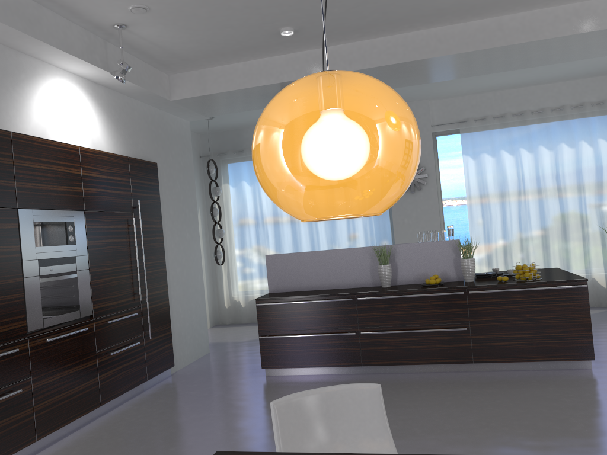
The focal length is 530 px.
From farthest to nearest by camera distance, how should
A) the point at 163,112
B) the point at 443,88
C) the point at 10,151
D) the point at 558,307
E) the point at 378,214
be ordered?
the point at 443,88 > the point at 163,112 > the point at 558,307 > the point at 10,151 > the point at 378,214

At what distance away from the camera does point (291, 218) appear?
9121 millimetres

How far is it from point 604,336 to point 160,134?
582 centimetres

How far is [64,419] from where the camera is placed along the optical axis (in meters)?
4.34

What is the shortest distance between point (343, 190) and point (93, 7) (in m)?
4.13

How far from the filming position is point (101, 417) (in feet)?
15.7

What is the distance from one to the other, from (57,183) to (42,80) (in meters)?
0.90

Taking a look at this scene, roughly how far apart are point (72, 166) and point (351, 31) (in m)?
2.99

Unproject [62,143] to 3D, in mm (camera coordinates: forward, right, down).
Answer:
(4621, -2118, -737)

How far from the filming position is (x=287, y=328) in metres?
5.62

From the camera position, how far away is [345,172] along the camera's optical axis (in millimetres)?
963

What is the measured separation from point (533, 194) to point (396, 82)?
11.0 ft

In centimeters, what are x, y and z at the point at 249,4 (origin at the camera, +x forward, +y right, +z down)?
(449, -46, -191)

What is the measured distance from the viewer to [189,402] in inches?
198

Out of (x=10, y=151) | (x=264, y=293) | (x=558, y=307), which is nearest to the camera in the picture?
(x=10, y=151)

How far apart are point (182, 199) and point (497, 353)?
165 inches

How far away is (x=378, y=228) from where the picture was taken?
345 inches

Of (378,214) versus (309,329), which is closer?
(378,214)

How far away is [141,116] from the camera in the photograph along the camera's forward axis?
6.07 meters

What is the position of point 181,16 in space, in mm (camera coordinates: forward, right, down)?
(4598, -1071, -1848)

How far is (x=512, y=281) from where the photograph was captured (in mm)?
5192

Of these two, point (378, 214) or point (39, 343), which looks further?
point (39, 343)
